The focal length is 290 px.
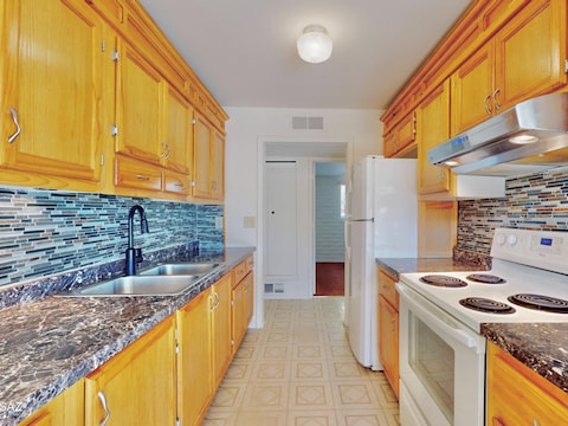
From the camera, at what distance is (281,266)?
416 centimetres

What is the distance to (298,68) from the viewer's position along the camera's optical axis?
2181 millimetres

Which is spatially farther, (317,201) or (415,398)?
(317,201)

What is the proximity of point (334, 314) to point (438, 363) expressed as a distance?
2.36 m

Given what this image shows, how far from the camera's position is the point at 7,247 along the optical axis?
1.20m

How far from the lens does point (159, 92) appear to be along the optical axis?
173 cm

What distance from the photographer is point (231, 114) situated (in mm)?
3128

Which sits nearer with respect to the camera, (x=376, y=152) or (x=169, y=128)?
(x=169, y=128)

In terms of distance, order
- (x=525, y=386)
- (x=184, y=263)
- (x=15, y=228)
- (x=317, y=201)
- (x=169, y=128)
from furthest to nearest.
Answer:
(x=317, y=201), (x=184, y=263), (x=169, y=128), (x=15, y=228), (x=525, y=386)

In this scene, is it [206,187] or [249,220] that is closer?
[206,187]

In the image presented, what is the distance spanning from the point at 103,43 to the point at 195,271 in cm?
139

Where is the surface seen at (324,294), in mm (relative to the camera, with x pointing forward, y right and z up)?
(4300, 634, -1206)

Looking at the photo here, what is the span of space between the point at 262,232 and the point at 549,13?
8.49 ft

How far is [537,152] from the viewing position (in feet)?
3.15

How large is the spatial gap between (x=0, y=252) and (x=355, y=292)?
2082 millimetres

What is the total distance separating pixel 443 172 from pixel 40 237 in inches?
79.3

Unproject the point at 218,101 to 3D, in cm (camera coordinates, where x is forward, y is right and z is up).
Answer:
(298, -63, 111)

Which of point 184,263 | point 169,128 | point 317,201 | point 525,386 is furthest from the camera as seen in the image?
point 317,201

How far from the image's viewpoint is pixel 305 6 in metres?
1.54

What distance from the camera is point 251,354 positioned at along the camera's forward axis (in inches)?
99.2

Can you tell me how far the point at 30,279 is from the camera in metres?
1.27

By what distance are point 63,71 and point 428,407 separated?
191 centimetres

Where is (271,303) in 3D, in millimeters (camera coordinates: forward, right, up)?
(3926, -136, -1206)
